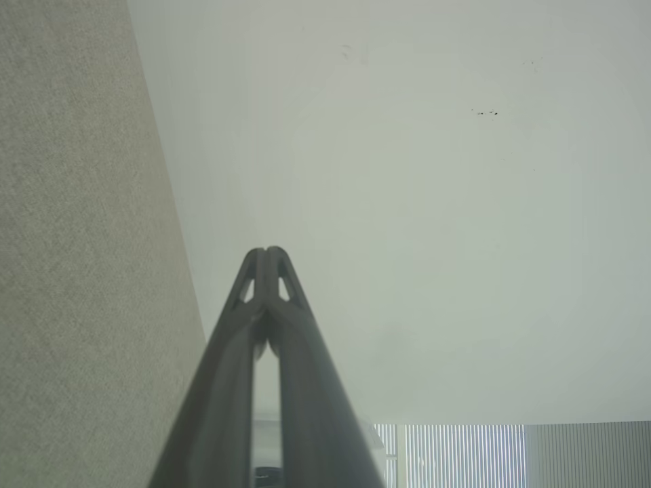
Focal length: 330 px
please estimate depth for the surface at (268,108)
Answer: 55.3 centimeters.
Can you see whether the surface at (119,258) or the surface at (249,75) is farther from the camera?
Answer: The surface at (249,75).
Need depth of the surface at (540,113) from the camera.
Answer: 59.7 centimeters.
Which lies at a shorter distance from the camera: the surface at (49,87) or the surface at (399,240)?
Answer: The surface at (49,87).
Distance of the surface at (481,381) from the lens?
Answer: 100.5 centimeters.
How far are the surface at (119,258) and the surface at (540,113) from each other?
Answer: 67.5 centimeters.
